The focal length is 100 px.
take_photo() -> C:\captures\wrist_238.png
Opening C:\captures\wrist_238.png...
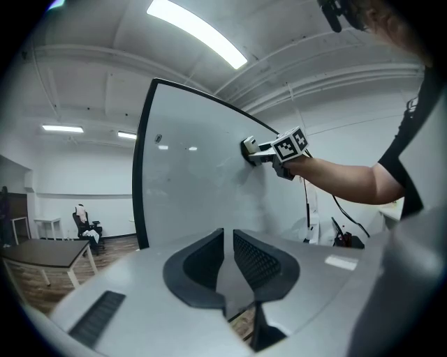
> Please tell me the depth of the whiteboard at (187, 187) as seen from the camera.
24.9 centimeters.
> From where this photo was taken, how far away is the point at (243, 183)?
36.8 centimeters.
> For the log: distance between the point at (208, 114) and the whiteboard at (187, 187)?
25.3 centimeters.
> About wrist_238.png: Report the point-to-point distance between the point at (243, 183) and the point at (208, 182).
14.0 centimeters.
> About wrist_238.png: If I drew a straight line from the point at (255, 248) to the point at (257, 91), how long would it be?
271.1 centimeters.
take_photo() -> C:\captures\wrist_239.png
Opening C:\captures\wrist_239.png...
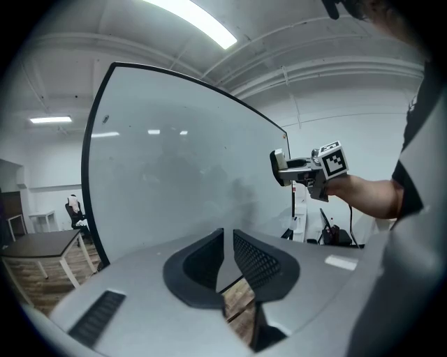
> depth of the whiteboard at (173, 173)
27.0 centimeters.
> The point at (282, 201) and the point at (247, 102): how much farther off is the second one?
132.9 centimeters.
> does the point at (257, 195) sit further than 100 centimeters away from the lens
No.
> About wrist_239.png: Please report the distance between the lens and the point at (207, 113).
34.4 centimeters.
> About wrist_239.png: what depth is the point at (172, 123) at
26.8 centimeters.
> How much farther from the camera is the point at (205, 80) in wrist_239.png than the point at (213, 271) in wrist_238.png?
170.9 centimeters.
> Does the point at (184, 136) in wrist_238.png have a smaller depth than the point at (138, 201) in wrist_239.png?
No.
